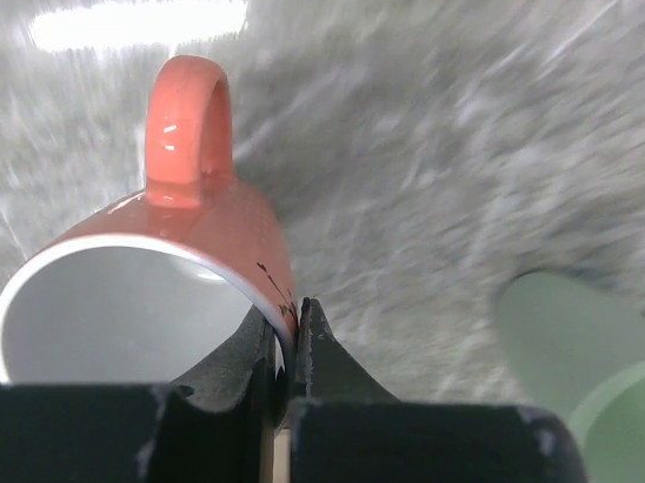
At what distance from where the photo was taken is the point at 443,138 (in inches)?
9.63

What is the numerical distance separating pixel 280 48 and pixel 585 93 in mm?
160

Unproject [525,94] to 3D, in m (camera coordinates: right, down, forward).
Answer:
(0.105, -0.076, 0.241)

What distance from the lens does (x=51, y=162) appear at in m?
0.227

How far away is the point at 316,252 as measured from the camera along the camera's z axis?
260 mm

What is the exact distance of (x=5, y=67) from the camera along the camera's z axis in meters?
0.210

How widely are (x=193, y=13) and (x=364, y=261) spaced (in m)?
0.153

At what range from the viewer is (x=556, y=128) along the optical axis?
0.818 ft

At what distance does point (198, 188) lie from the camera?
0.119m

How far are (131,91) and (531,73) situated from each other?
7.85 inches

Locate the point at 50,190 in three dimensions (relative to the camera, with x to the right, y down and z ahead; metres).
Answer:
(-0.140, -0.026, 0.232)

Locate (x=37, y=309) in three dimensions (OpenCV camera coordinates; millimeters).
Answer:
(-75, 18, 118)

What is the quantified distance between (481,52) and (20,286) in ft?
0.727

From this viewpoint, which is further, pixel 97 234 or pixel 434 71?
pixel 434 71

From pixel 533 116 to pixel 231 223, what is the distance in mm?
192

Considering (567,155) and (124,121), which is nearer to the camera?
(124,121)

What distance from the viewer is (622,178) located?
0.867 feet

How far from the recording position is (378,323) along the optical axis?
0.283 metres

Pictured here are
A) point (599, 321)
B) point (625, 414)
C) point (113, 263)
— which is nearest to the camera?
point (113, 263)

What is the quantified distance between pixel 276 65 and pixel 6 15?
12.1 centimetres

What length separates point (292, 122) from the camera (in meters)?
0.233

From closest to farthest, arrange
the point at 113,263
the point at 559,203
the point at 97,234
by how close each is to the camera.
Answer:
the point at 97,234
the point at 113,263
the point at 559,203

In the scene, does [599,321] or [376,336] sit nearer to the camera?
[599,321]
